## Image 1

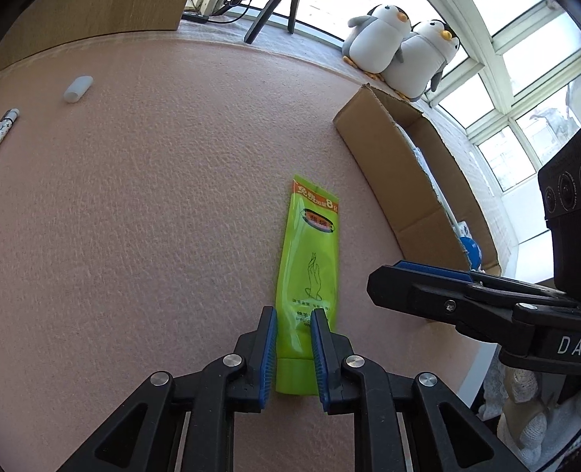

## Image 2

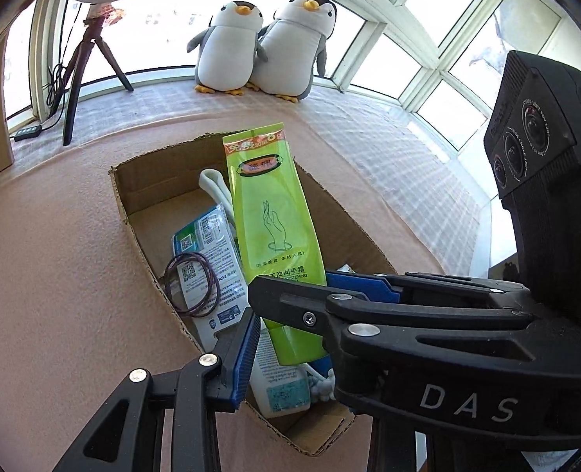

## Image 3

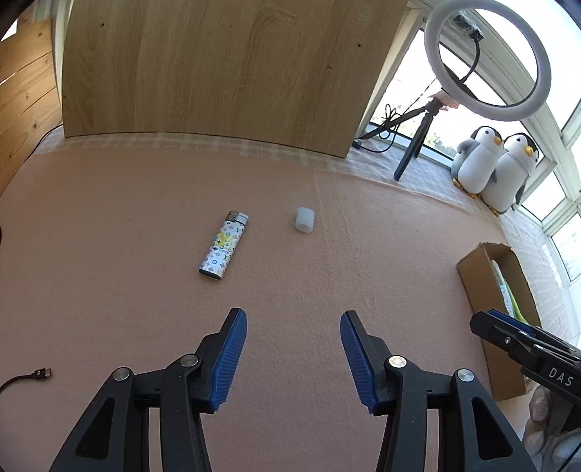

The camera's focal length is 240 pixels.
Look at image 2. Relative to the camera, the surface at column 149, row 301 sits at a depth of 171 mm.
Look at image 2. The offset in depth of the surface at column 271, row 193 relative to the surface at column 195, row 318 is -30 mm.
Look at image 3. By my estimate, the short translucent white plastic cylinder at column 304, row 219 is 283 mm from the camera.
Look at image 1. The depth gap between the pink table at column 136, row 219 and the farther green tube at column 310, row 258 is 31 mm.
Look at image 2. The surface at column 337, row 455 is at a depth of 145 mm.
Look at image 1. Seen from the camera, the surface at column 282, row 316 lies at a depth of 126 mm.
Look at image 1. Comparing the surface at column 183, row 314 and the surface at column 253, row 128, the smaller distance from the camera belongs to the surface at column 183, row 314.
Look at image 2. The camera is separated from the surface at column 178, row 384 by 61 mm.
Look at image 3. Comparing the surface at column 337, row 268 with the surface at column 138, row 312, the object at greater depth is the surface at column 337, row 268.
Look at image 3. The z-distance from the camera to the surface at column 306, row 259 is 262 mm.
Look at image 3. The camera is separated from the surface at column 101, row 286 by 175 mm.
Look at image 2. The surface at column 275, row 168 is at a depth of 144 mm.
